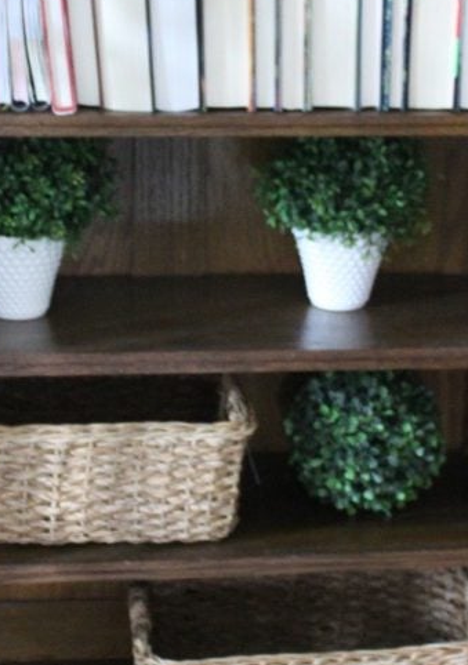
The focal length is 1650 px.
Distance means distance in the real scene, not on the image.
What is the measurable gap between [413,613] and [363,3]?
84 centimetres

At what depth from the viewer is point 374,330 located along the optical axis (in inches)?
75.9

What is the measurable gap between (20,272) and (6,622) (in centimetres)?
57

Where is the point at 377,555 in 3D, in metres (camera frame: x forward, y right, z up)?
(1.93, 0.17, -0.26)

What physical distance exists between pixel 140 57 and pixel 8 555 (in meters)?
0.59

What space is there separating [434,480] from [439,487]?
0.08 ft

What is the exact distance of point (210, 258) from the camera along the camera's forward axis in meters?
2.14

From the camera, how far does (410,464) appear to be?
78.3 inches

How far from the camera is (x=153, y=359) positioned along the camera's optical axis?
1825 millimetres

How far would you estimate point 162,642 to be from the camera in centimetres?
217

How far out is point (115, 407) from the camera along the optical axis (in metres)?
2.14

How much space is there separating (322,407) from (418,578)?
340 mm

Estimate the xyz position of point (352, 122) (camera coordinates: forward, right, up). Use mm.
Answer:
(1770, 128, 226)

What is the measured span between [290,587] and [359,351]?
46cm

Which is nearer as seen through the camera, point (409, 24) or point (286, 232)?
point (409, 24)

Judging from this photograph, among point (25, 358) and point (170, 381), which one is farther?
point (170, 381)

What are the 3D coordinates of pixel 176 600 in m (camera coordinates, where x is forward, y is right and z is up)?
(2.17, -0.08, -0.35)

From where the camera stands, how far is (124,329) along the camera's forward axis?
6.29ft

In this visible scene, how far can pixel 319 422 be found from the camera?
1984 mm

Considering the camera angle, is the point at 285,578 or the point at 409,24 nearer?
the point at 409,24

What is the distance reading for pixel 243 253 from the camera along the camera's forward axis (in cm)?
214
